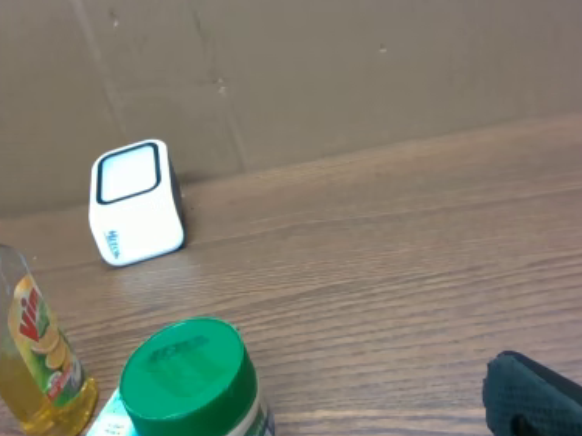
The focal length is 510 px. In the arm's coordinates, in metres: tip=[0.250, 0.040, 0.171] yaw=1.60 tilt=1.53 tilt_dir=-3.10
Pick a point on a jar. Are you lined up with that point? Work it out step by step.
Jar: pixel (193, 401)
Spot straight below the gripper: below the picture
Gap right in the picture: about -0.054 m
Gap up in the picture: about 0.093 m
Picture right, in the arm's axes = (cos(yaw), sin(yaw)) = (cos(1.60), sin(1.60)) = (-0.029, 1.000)
Picture up, in the arm's axes = (-sin(yaw), cos(yaw)) = (-1.000, -0.029)
Move = gap right * picture right + gap up * picture up = -0.054 * (-0.029, 1.000) + 0.093 * (-1.000, -0.029) = (-0.091, -0.057) m
New position = tip + move = (0.250, 0.040) + (-0.091, -0.057) = (0.159, -0.017) m
Length of the move = sqrt((-0.091)^2 + (-0.057)^2) = 0.107 m
Lined up (within 0.02 m)? 0.107 >= 0.02, so no
